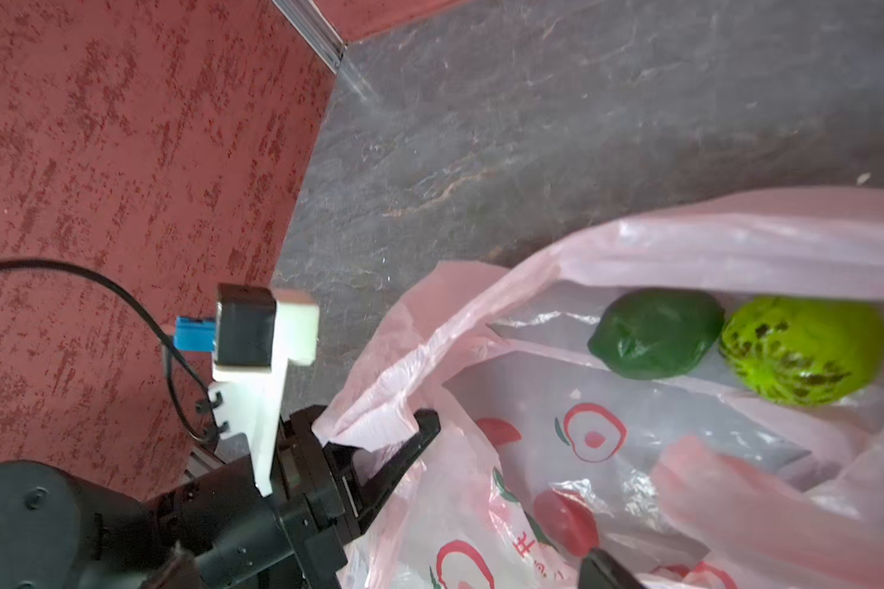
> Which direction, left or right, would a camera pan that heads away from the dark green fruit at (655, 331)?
left
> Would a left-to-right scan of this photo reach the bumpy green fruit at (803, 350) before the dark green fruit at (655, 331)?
no
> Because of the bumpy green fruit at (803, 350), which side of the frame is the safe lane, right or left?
left
